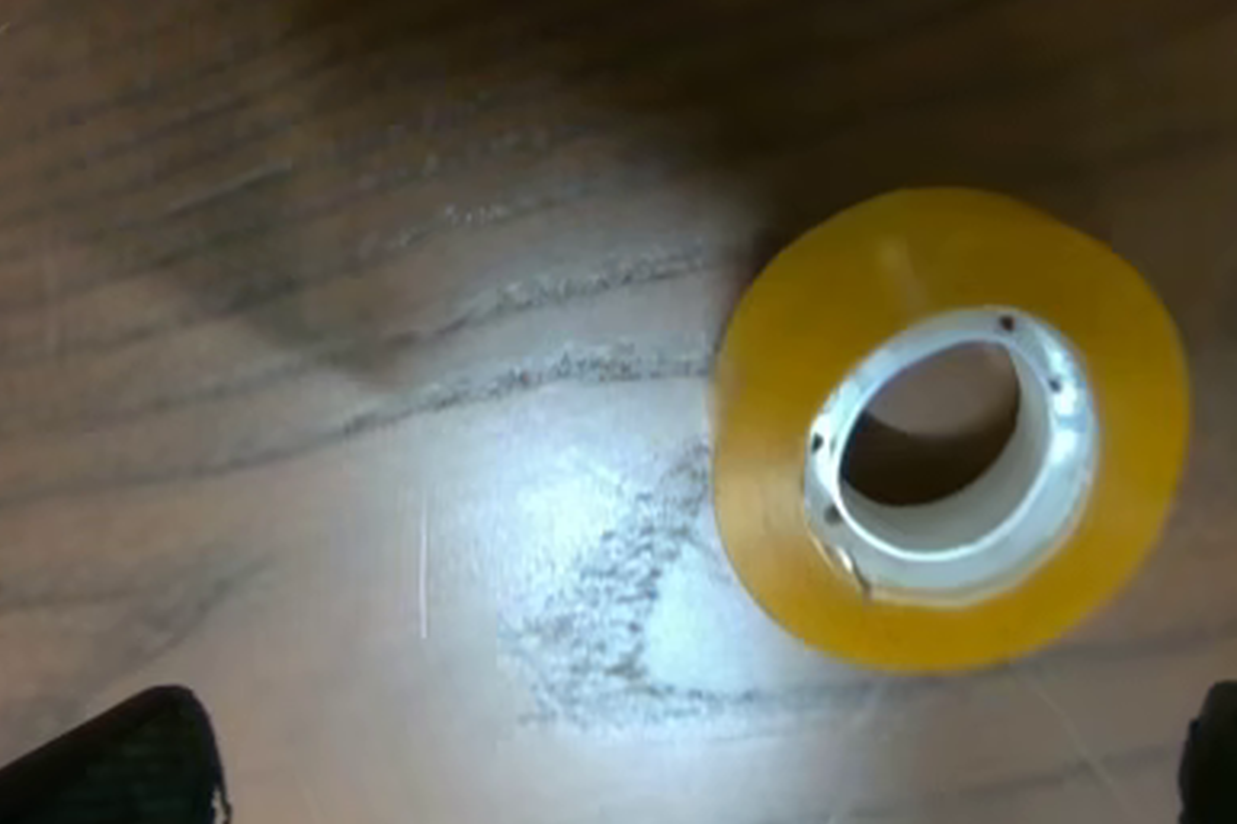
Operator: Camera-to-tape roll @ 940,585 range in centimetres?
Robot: 12.3 centimetres.
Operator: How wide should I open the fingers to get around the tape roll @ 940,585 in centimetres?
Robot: 5.3 centimetres.
